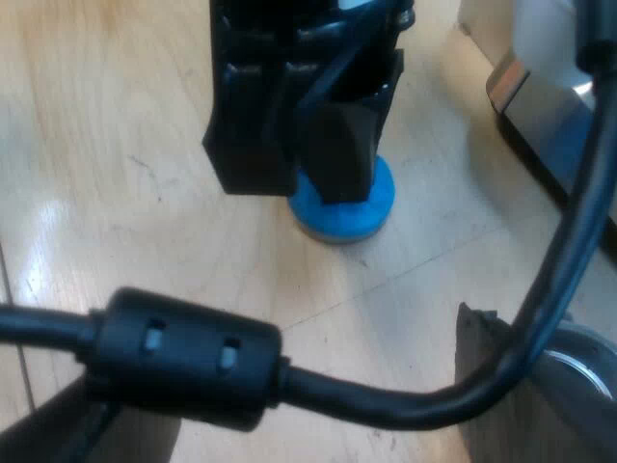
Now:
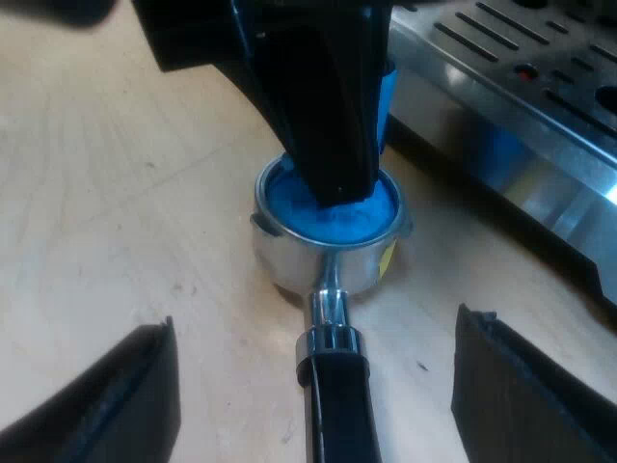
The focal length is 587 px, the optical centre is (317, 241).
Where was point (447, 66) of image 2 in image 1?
out of view
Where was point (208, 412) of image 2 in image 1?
out of view
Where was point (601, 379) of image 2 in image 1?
out of view
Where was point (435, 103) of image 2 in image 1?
out of view
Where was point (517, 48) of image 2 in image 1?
out of view
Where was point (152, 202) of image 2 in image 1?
[361, 314]
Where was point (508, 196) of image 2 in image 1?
out of view
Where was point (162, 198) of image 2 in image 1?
[371, 312]
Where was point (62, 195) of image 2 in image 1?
[272, 287]
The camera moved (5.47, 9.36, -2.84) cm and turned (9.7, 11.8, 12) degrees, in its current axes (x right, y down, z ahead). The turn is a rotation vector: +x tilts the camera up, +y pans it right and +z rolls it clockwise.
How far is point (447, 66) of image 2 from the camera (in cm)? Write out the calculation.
Match in image 1: out of view, so can't triangulate
Depth ≈ 26.4 cm
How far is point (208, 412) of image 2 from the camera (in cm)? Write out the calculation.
Match in image 1: out of view, so can't triangulate
Depth ≈ 21.5 cm
